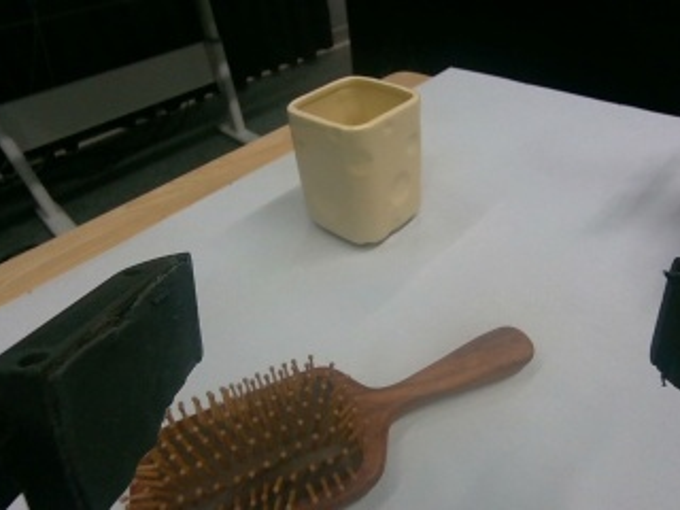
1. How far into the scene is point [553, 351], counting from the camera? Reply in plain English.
The range from the camera to point [553, 351] is 0.290 metres.
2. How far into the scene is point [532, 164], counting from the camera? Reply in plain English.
The range from the camera to point [532, 164] is 0.459 metres.
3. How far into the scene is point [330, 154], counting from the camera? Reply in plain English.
The range from the camera to point [330, 154] is 0.343 metres.
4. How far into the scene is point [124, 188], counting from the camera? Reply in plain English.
The range from the camera to point [124, 188] is 1.819 metres.
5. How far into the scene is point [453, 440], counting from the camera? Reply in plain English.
The range from the camera to point [453, 440] is 0.257 metres.
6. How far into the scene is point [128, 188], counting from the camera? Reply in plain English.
The range from the camera to point [128, 188] is 1.817 metres.
